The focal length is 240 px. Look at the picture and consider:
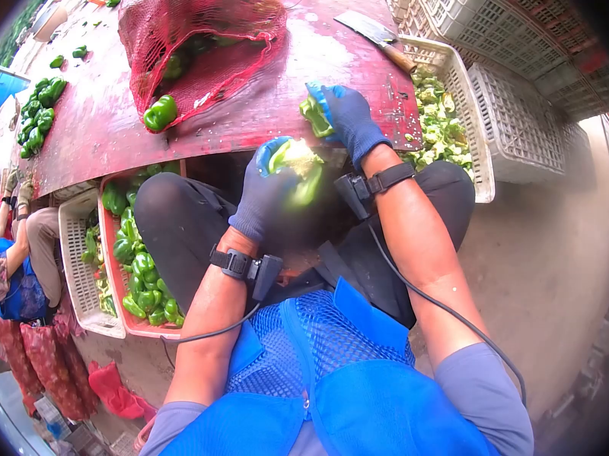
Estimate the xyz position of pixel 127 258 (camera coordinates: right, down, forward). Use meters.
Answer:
(-0.528, 0.089, 0.551)

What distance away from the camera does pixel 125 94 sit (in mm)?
437

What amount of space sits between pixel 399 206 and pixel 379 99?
26.4cm

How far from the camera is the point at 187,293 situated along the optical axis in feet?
1.11

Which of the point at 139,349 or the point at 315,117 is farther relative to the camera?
the point at 139,349

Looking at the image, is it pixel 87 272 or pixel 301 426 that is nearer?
pixel 301 426

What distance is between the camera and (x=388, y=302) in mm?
351

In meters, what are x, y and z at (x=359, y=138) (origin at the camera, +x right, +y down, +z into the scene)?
(0.076, -0.123, 0.300)

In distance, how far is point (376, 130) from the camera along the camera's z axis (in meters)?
0.30

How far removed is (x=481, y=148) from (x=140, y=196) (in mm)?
771

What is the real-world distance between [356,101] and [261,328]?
0.36 meters

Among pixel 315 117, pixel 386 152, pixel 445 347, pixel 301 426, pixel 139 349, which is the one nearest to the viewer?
pixel 301 426

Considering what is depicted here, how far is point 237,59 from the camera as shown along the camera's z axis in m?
0.41

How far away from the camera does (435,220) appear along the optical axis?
0.27 meters

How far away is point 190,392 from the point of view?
0.21 m

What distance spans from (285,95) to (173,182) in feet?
0.92

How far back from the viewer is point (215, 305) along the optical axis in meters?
0.29

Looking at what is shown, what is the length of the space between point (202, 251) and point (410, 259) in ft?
0.96

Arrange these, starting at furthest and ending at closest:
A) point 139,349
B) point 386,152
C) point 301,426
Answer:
1. point 139,349
2. point 386,152
3. point 301,426

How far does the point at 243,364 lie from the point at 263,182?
0.27 metres

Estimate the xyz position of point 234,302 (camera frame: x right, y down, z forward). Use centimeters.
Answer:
(-9.9, 10.5, 30.8)

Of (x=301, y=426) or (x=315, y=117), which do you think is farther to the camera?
(x=315, y=117)

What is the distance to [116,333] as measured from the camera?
536mm
